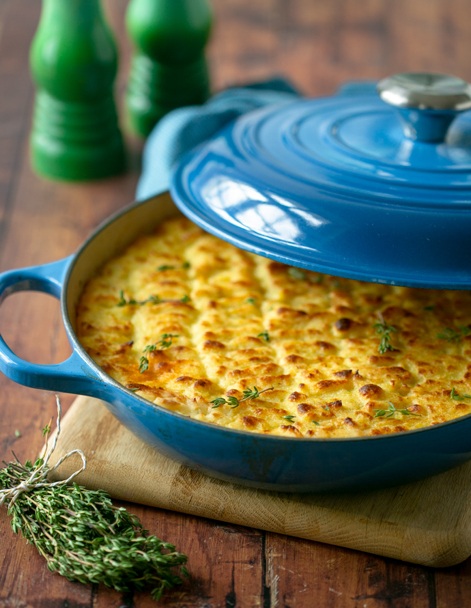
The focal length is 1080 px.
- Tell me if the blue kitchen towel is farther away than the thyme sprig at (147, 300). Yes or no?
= Yes.
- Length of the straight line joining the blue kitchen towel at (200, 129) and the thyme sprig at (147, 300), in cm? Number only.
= 22.7
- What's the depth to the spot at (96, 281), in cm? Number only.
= 66.4
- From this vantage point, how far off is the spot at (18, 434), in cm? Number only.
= 62.9
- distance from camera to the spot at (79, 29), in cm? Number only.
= 82.5
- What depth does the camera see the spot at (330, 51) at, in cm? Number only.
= 111.9
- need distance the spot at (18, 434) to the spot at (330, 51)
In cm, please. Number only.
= 63.5
